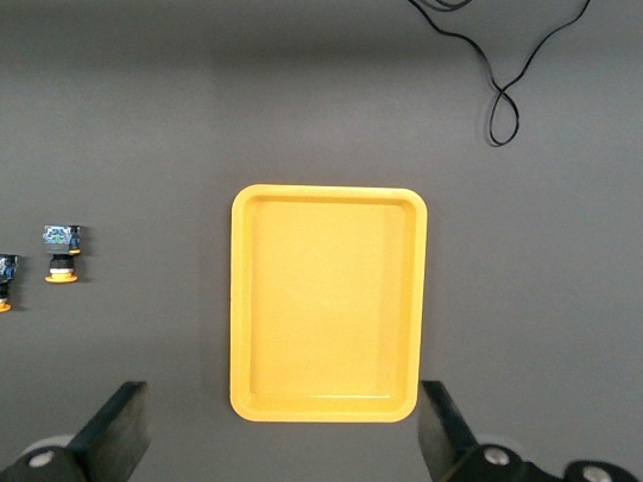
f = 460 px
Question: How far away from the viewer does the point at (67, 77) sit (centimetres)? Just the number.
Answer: 60.9

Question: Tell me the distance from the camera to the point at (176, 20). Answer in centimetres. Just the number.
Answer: 61.0

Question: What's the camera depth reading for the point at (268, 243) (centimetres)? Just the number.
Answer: 65.0

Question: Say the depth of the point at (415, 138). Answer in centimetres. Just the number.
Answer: 65.0

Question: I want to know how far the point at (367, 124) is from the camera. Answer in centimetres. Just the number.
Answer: 64.3

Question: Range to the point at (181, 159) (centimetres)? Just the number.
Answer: 63.2

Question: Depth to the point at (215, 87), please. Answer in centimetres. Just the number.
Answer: 62.4

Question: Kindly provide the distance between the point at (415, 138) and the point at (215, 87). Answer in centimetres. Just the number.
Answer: 28.6

